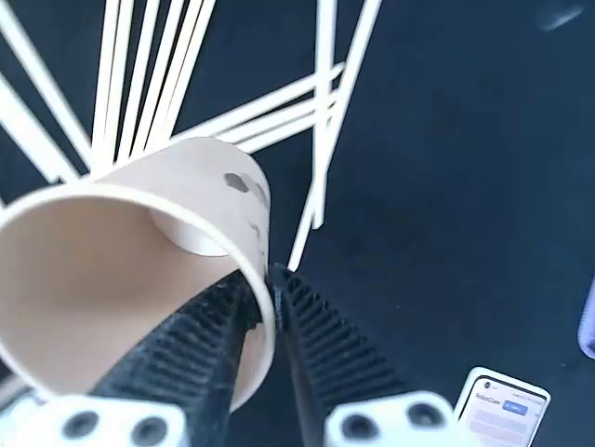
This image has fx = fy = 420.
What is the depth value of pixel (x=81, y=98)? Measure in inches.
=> 9.4
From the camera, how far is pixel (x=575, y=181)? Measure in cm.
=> 31.4
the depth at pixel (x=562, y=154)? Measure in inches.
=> 12.1
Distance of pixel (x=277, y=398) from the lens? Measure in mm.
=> 286
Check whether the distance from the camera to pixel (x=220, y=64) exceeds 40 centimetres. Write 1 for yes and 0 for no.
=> 0
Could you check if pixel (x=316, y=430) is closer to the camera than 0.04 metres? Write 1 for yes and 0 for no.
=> 0
